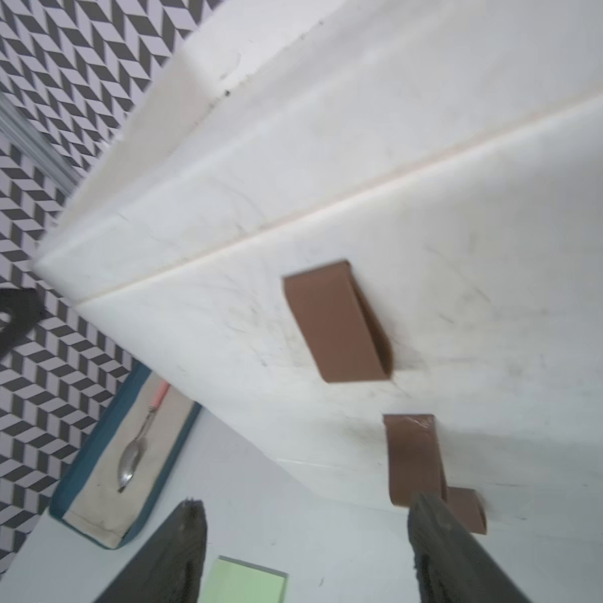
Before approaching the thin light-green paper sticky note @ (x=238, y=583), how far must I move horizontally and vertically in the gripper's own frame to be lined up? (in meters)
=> You'd move 0.033 m left and 0.207 m down.
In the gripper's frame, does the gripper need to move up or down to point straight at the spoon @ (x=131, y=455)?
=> It's down in the gripper's frame.
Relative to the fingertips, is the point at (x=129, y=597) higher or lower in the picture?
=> The point at (x=129, y=597) is lower in the picture.
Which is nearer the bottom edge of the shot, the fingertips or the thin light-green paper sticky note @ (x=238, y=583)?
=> The thin light-green paper sticky note @ (x=238, y=583) is nearer the bottom of the shot than the fingertips.
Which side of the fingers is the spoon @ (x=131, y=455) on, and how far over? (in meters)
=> Something like 0.179 m left.
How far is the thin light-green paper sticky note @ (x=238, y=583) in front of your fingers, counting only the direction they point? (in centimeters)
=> 8.4 cm or so.
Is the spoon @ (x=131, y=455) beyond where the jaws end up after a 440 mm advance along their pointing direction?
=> Nope
